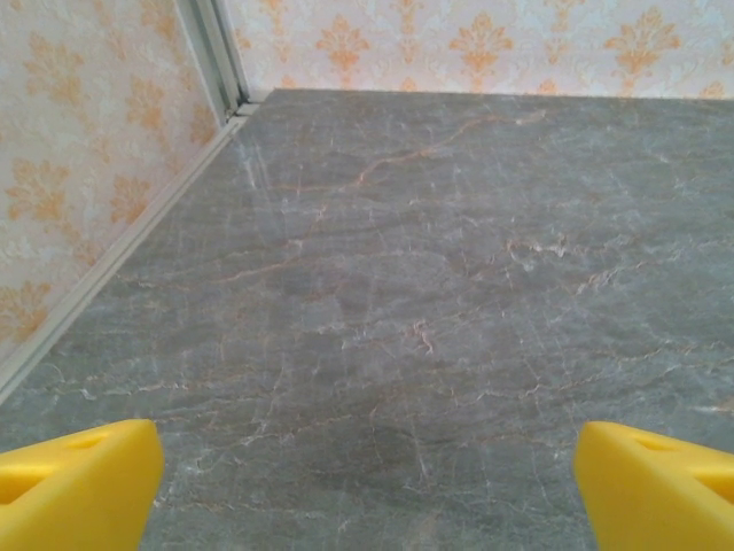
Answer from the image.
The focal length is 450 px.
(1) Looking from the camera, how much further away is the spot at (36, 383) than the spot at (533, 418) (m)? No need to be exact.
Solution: 0.05
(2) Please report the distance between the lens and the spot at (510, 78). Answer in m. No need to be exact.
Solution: 0.45
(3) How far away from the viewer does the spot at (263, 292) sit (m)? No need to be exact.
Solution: 0.29
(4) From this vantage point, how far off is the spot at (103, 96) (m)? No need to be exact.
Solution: 0.40
